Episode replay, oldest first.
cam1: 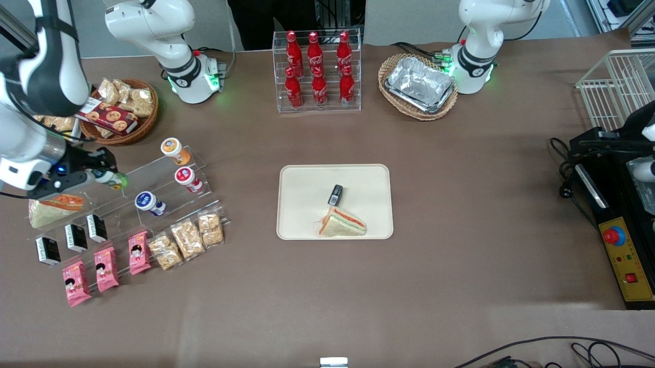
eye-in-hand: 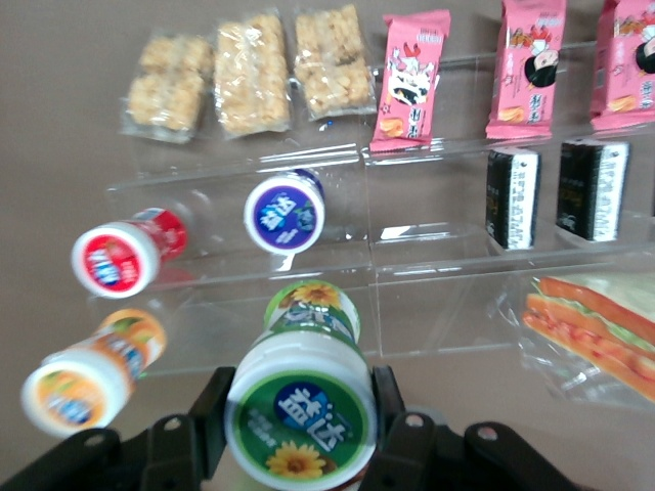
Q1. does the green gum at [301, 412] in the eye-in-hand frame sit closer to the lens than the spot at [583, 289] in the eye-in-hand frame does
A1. yes

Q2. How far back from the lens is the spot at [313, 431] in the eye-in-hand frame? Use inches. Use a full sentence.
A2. The distance from the camera to the spot at [313, 431] in the eye-in-hand frame is 5.2 inches.

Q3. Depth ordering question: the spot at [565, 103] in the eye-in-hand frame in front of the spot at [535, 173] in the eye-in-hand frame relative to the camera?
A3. no

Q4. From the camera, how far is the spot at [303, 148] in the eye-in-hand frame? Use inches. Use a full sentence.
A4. The spot at [303, 148] in the eye-in-hand frame lies at roughly 16.6 inches from the camera.

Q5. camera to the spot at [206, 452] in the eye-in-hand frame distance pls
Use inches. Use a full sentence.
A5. The distance from the camera to the spot at [206, 452] in the eye-in-hand frame is 4.4 inches.

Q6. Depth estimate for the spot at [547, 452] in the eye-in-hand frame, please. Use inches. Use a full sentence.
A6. The spot at [547, 452] in the eye-in-hand frame is at a depth of 20.7 inches.

